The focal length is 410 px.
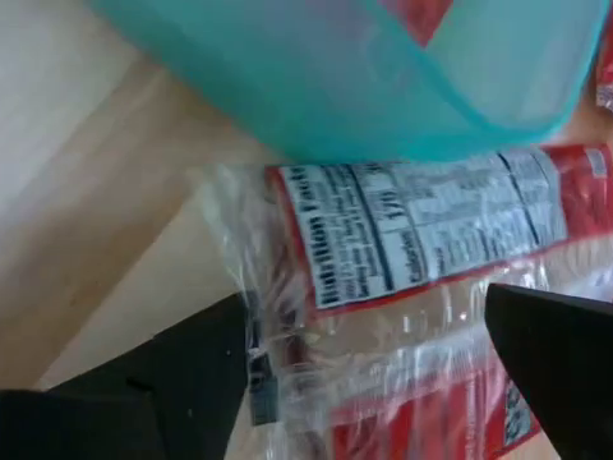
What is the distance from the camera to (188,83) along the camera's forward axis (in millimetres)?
126

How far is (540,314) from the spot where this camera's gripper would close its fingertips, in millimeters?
43

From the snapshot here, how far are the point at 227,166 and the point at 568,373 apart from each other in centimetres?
10.3

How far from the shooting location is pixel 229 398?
0.091 m

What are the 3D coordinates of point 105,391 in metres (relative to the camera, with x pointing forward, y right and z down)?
(0.062, -0.030, 0.024)

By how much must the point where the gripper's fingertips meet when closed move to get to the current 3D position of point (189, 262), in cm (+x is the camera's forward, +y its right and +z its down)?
(1.7, -5.1, -1.0)

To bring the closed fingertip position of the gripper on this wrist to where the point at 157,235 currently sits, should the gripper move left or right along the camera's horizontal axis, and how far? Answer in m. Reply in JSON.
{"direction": "left", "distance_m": 0.059}

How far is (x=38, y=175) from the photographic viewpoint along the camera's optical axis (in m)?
0.111

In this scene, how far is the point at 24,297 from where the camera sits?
0.360 ft

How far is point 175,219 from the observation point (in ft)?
0.408

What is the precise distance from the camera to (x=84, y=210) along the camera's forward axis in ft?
0.378

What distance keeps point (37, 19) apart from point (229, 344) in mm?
98

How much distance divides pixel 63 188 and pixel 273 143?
0.061 metres

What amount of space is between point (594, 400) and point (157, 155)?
0.387 feet

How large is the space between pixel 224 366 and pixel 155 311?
4.3 cm

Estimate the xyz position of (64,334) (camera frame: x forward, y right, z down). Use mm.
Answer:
(113, -64, 28)

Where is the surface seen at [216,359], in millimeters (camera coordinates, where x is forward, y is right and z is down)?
(85, -18, 26)

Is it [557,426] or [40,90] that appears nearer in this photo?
[557,426]

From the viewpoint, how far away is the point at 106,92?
0.117m

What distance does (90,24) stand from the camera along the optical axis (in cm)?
11.6

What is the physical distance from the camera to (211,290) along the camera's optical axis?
128mm

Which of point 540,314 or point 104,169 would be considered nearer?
point 540,314

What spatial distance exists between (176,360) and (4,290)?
6.5 centimetres
